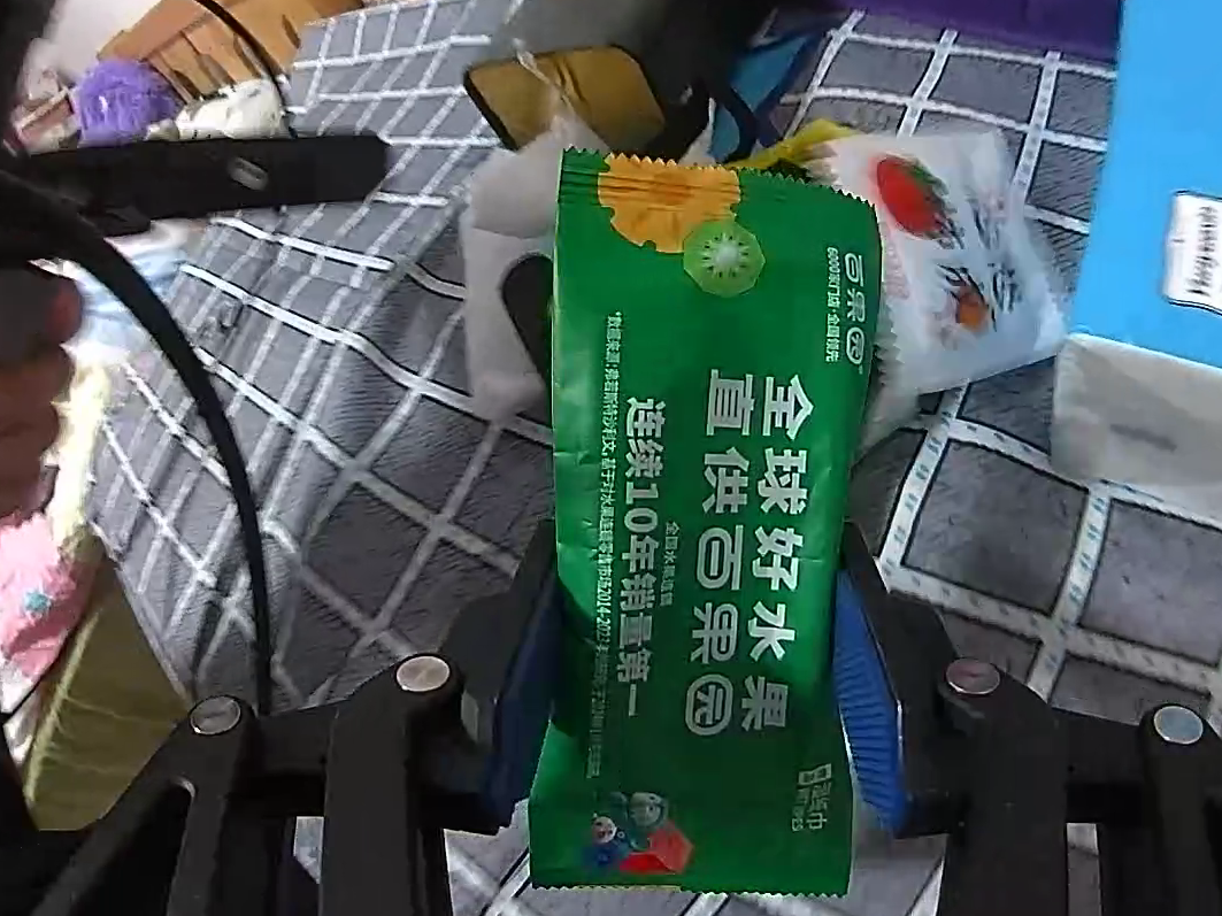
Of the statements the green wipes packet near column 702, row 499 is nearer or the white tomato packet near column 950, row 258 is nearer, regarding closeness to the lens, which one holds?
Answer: The green wipes packet is nearer
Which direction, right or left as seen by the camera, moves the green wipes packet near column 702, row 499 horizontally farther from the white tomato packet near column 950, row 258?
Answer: Left
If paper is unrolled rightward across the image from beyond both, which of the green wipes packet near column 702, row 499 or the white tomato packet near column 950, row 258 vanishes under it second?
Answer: The white tomato packet
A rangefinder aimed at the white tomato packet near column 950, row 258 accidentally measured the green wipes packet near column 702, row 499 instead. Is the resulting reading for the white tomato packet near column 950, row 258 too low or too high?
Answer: Too low
